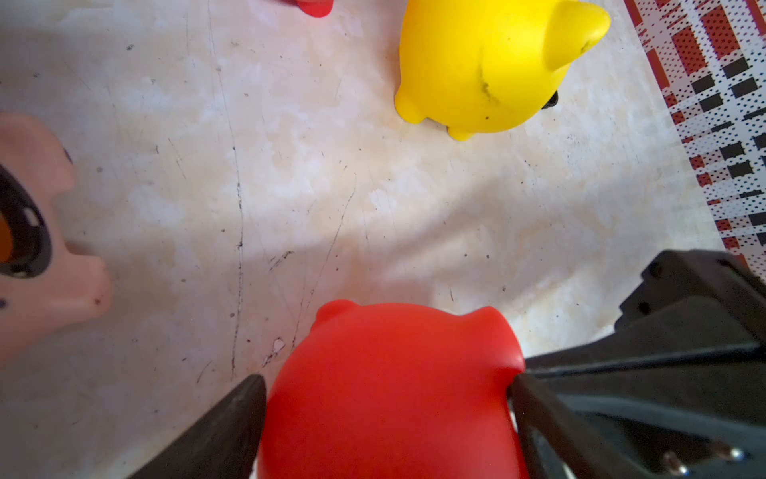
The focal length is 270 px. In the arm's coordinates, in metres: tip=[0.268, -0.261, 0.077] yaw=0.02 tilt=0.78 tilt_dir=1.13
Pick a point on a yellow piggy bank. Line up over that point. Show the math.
Yellow piggy bank: pixel (488, 55)
Spot straight below the gripper: (387, 389)
Error right in the image ≈ 0.061 m
Error up in the image ≈ 0.152 m
Image right, in the arm's axes = (cos(yaw), sin(yaw)) = (cos(0.02), sin(0.02)) = (1.000, 0.020)
Image up, in the arm's axes = (-sin(yaw), cos(yaw)) = (-0.020, 1.000)
Move = error right × image right + error up × image up = 0.061 × (1.000, 0.020) + 0.152 × (-0.020, 1.000) = (0.058, 0.153) m
Target = tip + move = (0.268, -0.261) + (0.058, 0.153) = (0.326, -0.108) m
Distance to move = √(0.058² + 0.153²) = 0.164 m
Lined up to begin with (within 0.02 m)? 0.164 ≥ 0.02, so no
